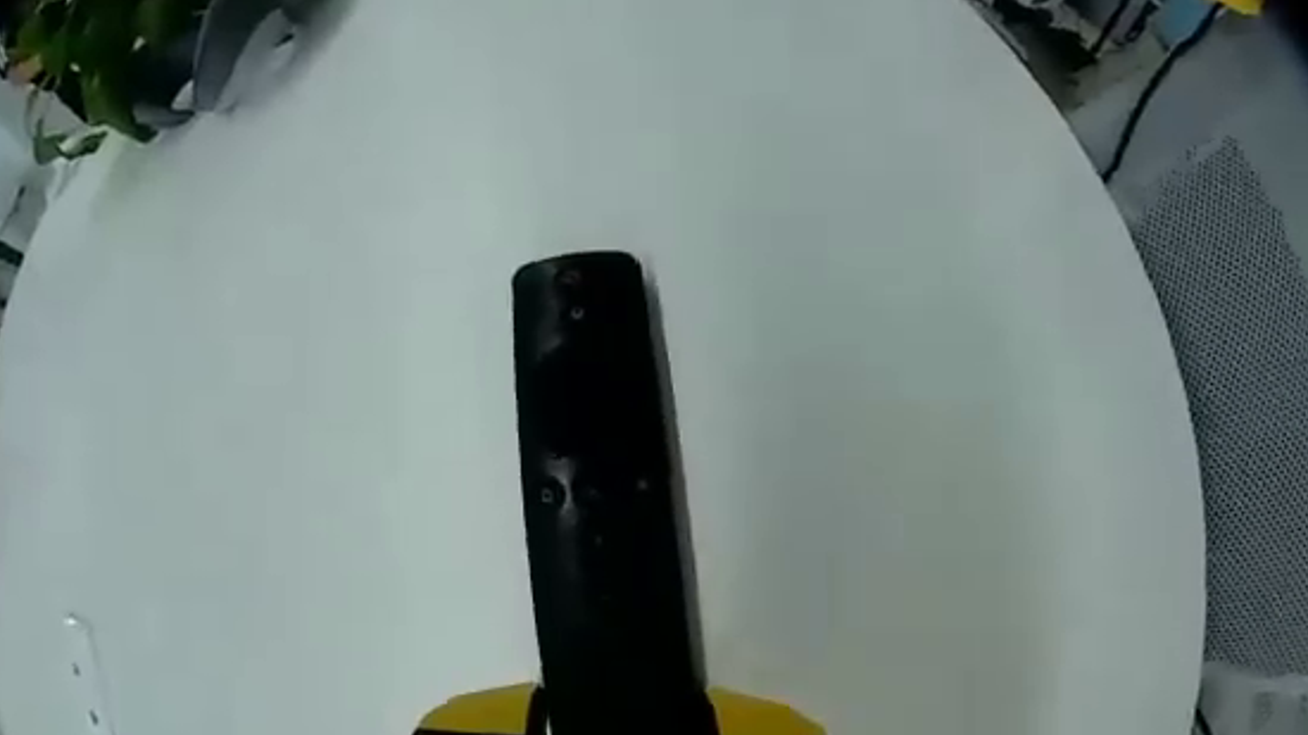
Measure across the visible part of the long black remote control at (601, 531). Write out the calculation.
True span ~ 3.5 cm
Endpoints: (528, 542), (677, 521)
Apparent span = sqrt((677 - 528)**2 + (542 - 521)**2) = 150 px
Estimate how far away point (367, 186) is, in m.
0.170
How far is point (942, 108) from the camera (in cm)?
15.6
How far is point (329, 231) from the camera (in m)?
0.167
